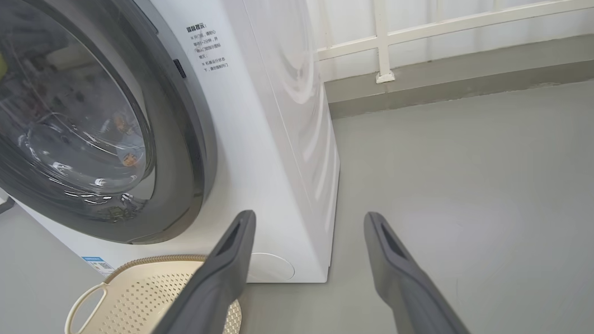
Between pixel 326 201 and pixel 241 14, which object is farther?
pixel 326 201

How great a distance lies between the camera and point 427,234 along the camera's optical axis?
0.555 m

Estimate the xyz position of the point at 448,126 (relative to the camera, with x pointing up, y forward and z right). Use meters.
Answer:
(0.128, 0.857, 0.479)

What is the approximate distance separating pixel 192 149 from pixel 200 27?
124 millimetres

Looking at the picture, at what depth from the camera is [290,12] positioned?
1.428ft

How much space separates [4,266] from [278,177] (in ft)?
3.807

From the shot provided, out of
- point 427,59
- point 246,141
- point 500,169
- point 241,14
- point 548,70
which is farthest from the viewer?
point 427,59

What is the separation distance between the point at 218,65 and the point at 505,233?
577 millimetres

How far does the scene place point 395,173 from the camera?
73.8 centimetres

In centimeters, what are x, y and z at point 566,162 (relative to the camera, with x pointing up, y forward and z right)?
(1.1, 60.0, 62.1)

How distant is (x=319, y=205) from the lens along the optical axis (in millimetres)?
516

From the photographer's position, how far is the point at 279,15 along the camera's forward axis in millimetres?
390

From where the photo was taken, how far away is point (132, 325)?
559mm

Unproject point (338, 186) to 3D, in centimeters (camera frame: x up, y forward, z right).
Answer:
(-5.4, 74.7, 11.5)

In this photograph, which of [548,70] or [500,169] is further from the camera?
[548,70]

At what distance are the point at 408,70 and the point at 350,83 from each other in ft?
0.746

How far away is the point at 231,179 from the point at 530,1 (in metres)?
1.130

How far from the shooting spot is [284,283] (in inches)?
21.98

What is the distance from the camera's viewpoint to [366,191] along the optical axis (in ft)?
2.338

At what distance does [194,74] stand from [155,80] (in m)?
0.043

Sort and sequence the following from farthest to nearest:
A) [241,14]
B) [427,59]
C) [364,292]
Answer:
[427,59] → [364,292] → [241,14]

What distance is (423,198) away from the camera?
63.9 centimetres

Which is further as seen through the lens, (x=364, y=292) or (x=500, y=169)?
(x=500, y=169)
